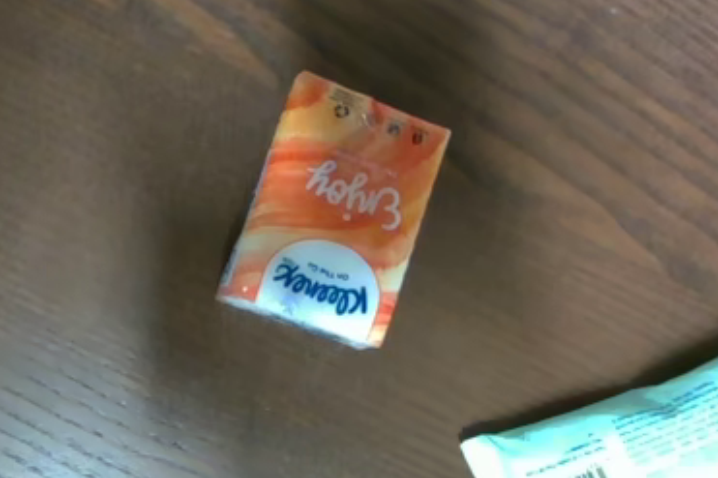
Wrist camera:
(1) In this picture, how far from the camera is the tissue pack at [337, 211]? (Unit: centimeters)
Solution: Approx. 19.2 centimeters
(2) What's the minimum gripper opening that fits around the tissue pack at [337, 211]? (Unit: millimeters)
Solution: Approx. 52 millimeters
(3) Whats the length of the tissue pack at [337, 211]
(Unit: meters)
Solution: Approx. 0.074 meters
